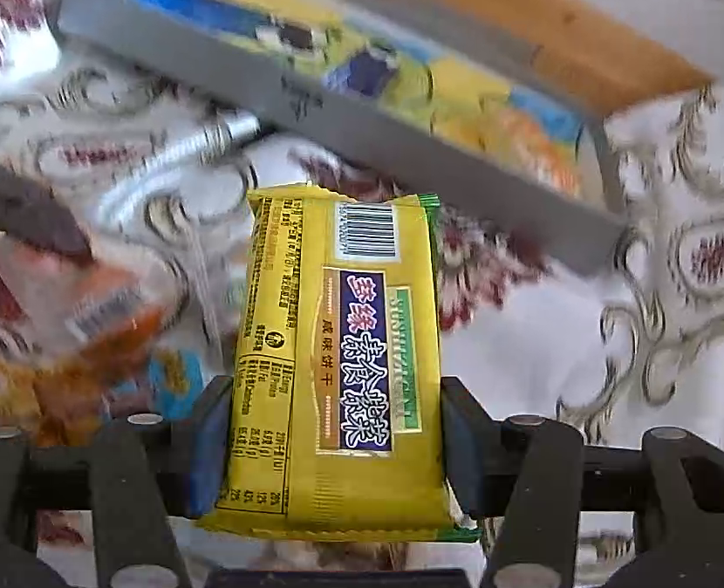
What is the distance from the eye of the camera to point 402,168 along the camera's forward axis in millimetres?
334

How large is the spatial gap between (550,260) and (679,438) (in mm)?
254

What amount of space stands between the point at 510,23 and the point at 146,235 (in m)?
0.416

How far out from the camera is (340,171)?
33.8 centimetres

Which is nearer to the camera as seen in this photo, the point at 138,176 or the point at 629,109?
the point at 138,176

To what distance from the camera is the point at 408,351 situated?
14.4 cm

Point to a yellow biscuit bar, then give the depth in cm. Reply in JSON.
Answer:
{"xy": [338, 359], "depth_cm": 14.2}

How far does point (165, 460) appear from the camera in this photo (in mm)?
94

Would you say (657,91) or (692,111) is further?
(657,91)

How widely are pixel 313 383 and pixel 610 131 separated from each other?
41.5 centimetres

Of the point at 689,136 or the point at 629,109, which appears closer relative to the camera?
the point at 689,136

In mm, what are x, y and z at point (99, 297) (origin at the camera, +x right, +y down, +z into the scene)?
(-92, 2, 217)

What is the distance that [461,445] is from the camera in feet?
0.381

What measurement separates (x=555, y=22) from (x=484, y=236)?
0.317 metres

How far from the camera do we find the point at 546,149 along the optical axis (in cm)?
37.1

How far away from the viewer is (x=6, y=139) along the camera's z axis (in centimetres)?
27.8

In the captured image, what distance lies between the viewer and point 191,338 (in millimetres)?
257

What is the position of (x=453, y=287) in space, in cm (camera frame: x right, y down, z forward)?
(4.2, -0.3, 30.2)
